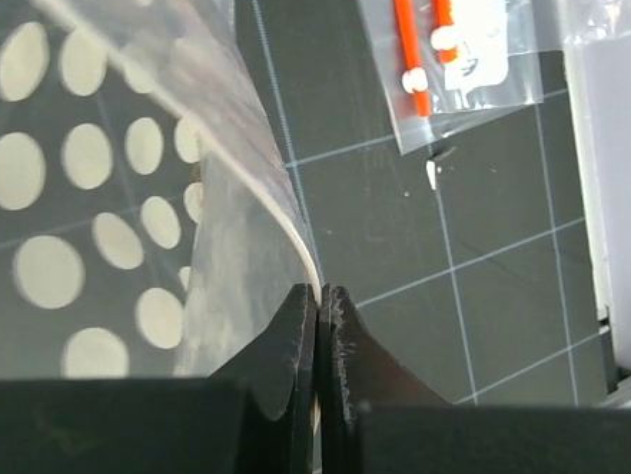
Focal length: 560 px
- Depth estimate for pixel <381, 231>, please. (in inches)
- About 15.6in.
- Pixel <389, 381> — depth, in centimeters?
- I'd estimate 8.5cm.
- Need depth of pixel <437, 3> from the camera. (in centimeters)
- Roughly 38.2cm.
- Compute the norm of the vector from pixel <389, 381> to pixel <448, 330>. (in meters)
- My estimate is 0.361m.
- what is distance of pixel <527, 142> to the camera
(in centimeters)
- It's roughly 43.5cm from the lens.
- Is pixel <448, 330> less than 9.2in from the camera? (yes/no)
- No.
